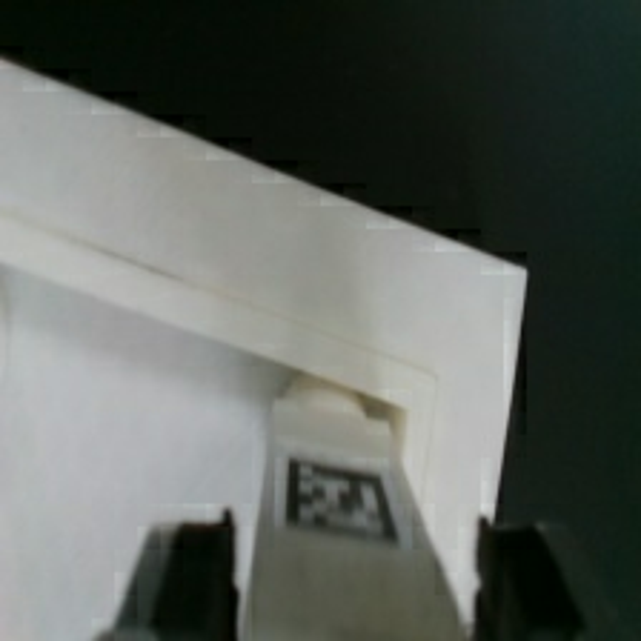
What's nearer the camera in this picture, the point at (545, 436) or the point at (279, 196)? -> point at (279, 196)
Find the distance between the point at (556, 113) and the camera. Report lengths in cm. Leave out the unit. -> 14.6
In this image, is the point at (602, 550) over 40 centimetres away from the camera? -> No
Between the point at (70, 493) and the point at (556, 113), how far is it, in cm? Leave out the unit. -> 17.0
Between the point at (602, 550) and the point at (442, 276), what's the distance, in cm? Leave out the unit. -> 9.3
